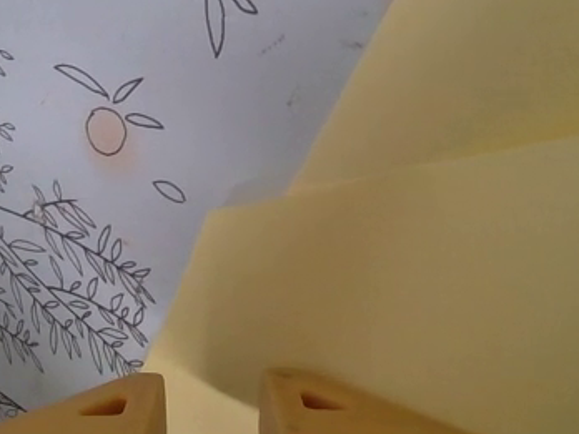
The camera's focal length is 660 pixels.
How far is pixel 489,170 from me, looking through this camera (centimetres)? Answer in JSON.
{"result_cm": 7.3}
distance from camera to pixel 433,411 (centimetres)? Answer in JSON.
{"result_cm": 8.2}
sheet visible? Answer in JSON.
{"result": true}
